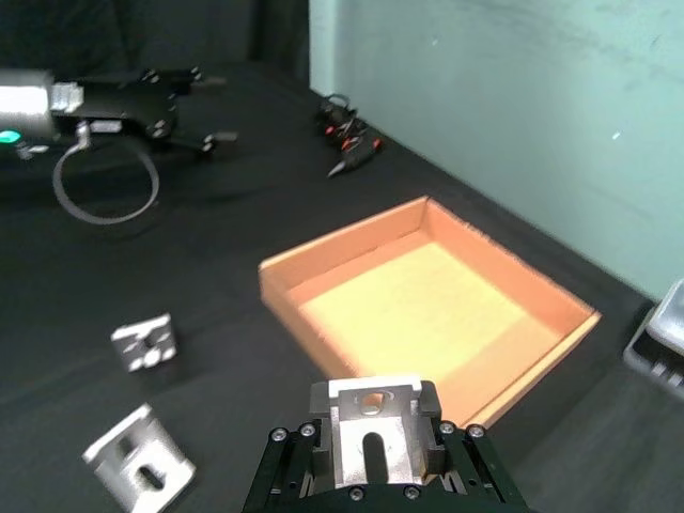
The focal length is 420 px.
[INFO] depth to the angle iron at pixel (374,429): 15.8 cm
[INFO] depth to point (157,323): 29.0 cm
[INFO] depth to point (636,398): 33.5 cm
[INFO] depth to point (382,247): 44.0 cm
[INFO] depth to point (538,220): 79.8 cm
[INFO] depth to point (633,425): 31.5 cm
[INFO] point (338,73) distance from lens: 113.2 cm
